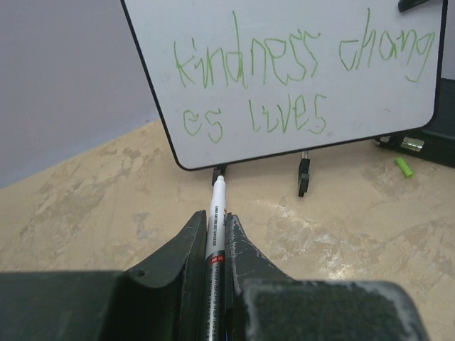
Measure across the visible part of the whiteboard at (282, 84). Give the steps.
Real size ≈ 41.1 cm
Edges: (150, 84), (436, 84)
Size in the image = 436 − 150 = 286 px
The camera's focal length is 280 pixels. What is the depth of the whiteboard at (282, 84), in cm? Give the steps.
Distance from the camera = focal length × real size ÷ size in the image = 280 × 41.1 ÷ 286 = 40.2 cm
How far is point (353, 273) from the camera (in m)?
0.38
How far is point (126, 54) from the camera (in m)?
0.58
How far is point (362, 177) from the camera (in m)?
0.49
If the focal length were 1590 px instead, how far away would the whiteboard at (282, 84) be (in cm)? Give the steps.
Distance from the camera = focal length × real size ÷ size in the image = 1590 × 41.1 ÷ 286 = 228.5 cm
